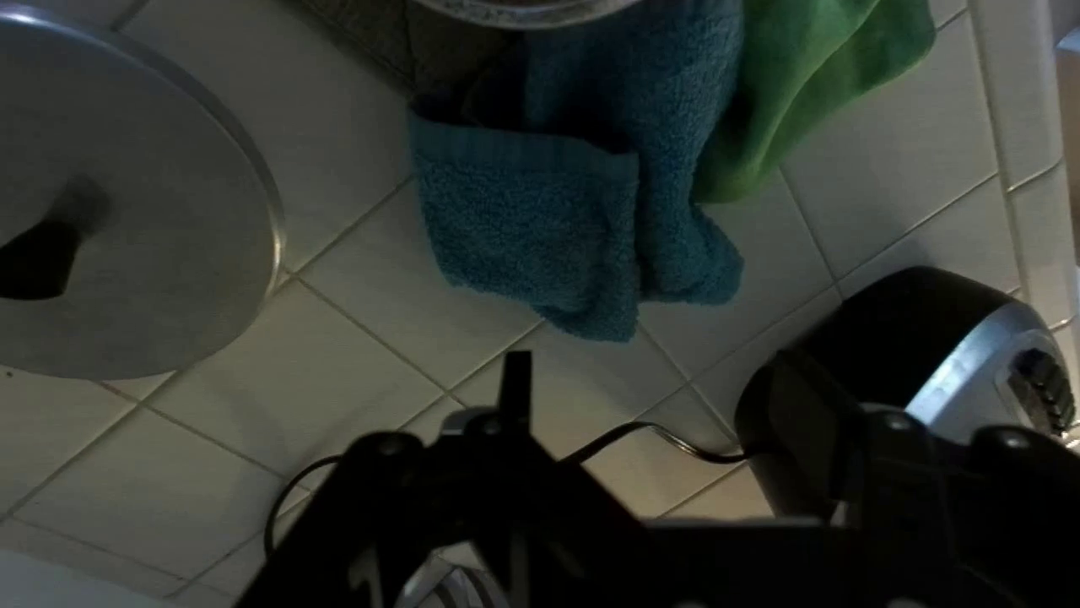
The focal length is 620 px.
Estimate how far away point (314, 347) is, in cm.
32.8
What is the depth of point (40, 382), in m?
0.306
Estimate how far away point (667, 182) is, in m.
0.244
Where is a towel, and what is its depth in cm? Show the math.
Position in the image: (541, 220)
Endpoints: (414, 171), (696, 171)
Size in the image = 696 - 414 = 282 px
Actual size ≈ 11.3 cm
Distance = focal length × actual size / size in the image = 620 × 11.3 / 282 = 24.8 cm
